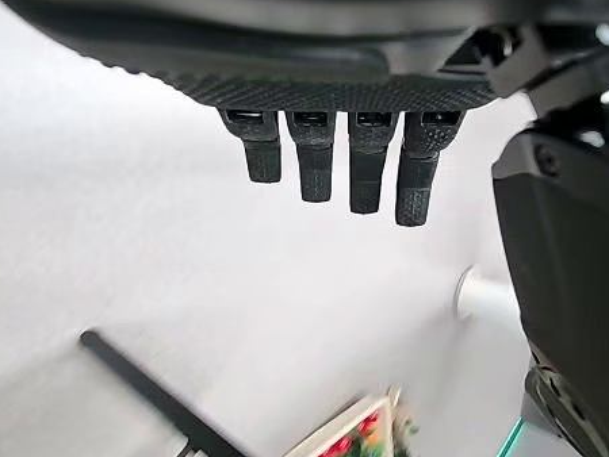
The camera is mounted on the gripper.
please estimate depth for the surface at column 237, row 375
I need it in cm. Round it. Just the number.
88
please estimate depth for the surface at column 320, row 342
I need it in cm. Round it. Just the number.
106
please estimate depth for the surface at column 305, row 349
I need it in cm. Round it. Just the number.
102
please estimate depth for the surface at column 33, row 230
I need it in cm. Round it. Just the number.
57
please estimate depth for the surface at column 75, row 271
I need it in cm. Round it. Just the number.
61
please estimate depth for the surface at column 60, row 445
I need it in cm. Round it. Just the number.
64
